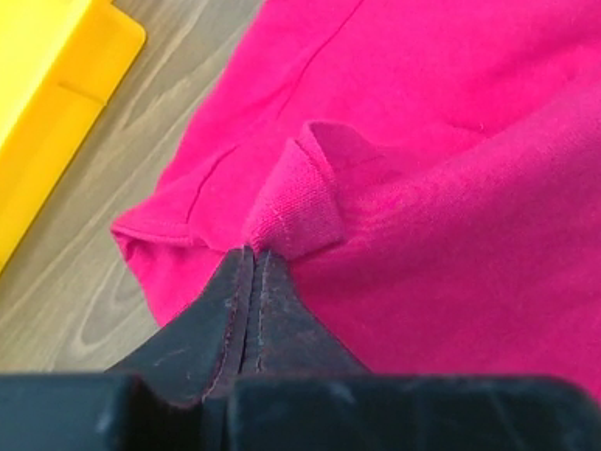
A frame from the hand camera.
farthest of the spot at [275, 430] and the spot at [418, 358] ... spot at [418, 358]
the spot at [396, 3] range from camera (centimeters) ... 28.2
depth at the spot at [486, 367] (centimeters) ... 22.0
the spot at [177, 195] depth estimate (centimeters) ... 30.2
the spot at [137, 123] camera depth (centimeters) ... 35.7
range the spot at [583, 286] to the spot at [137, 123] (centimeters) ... 25.5
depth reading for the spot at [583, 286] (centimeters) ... 21.5
